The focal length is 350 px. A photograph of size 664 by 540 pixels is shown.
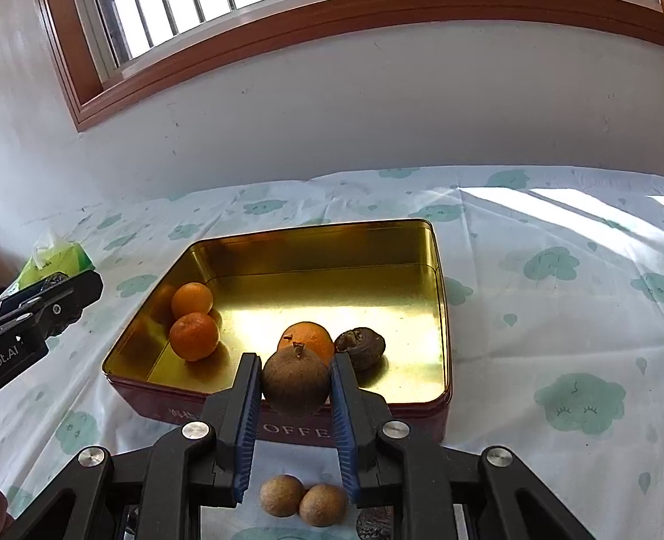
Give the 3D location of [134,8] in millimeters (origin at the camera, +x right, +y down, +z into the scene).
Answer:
(-562, -796, 697)

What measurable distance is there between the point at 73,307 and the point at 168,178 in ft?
2.425

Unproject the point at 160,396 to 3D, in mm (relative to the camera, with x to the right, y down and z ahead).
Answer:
(-109, 82, 193)

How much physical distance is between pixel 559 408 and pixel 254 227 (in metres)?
0.393

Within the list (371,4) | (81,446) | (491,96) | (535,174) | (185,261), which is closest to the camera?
(81,446)

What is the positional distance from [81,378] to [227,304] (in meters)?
0.173

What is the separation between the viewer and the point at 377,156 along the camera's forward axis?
619 mm

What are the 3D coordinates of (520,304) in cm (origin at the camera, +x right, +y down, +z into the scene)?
(15.2, 2.7, 25.0)

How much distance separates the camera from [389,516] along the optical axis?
0.130 metres

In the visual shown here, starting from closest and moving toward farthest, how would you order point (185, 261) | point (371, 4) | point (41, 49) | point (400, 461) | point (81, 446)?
point (400, 461)
point (81, 446)
point (185, 261)
point (371, 4)
point (41, 49)

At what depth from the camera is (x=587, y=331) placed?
0.210m

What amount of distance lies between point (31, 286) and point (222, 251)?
20.0 cm

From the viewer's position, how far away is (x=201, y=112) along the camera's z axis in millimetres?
650

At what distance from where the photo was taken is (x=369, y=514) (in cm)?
13.5

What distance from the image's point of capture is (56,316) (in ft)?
0.421

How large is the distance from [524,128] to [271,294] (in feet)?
1.673

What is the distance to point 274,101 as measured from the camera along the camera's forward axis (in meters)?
0.602

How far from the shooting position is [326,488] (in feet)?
0.506

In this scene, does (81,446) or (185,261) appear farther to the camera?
(185,261)

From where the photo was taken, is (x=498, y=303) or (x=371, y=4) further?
(x=371, y=4)

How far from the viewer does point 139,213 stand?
61.2 cm

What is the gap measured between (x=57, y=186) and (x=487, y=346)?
1326 mm

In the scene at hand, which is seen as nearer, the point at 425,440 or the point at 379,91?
the point at 425,440
